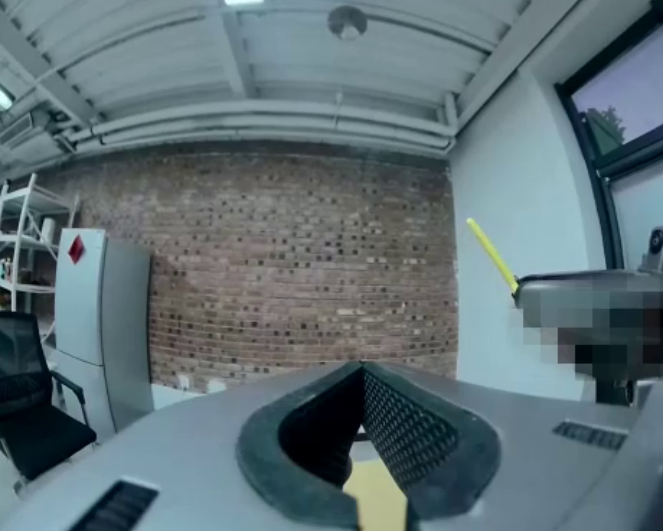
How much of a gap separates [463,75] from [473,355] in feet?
7.22

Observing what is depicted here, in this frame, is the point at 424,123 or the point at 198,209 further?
the point at 198,209

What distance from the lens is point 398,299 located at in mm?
1650

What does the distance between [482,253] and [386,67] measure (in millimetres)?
1581

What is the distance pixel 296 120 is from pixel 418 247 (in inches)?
54.61

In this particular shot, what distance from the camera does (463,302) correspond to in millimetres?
1604

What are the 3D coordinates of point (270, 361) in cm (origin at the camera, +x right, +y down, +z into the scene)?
(-46.5, 71.4, 155.6)

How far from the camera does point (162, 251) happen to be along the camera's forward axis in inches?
62.37

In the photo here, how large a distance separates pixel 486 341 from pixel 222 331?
193.6cm

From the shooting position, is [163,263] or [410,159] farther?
[410,159]

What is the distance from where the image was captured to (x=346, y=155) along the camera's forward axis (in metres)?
1.75

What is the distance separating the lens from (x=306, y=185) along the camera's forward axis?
169.9cm

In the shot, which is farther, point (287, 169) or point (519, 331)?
point (287, 169)

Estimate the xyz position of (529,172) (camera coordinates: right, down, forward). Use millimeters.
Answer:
(1152, -546, 907)

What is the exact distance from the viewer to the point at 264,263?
1.62 meters

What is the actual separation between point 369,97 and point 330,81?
36.0cm

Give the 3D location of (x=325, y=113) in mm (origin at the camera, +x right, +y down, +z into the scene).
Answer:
(-70, -1078, 1354)

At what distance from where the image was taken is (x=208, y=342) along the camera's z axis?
5.058 ft

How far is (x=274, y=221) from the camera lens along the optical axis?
1.66 m

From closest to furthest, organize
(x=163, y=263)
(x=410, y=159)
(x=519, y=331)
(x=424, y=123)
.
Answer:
1. (x=519, y=331)
2. (x=424, y=123)
3. (x=163, y=263)
4. (x=410, y=159)

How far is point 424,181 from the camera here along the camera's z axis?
176.5 cm

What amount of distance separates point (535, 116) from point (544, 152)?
9.92 inches

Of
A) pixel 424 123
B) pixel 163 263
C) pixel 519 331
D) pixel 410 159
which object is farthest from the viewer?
pixel 410 159
